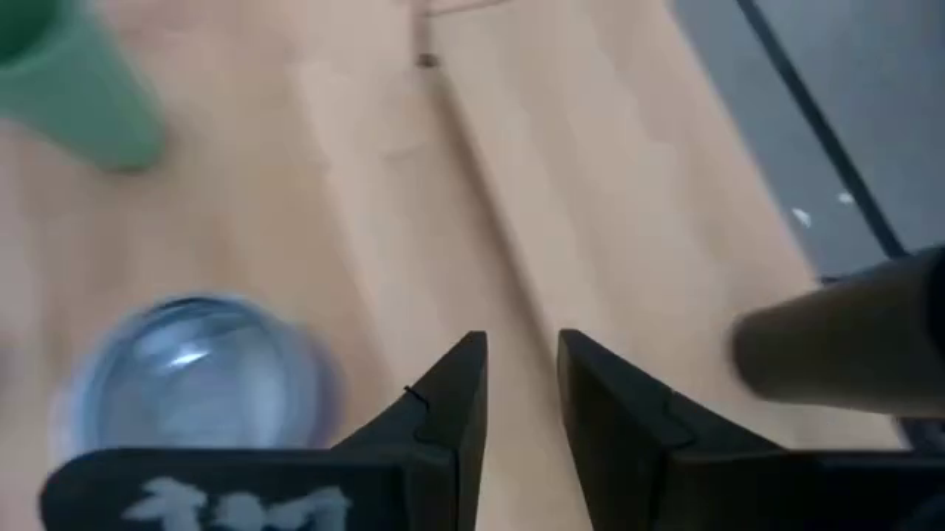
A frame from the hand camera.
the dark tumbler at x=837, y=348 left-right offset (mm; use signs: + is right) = 160
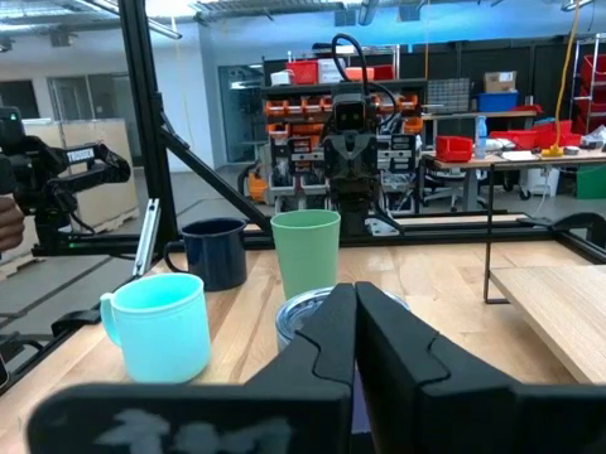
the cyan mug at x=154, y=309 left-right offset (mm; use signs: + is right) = -149
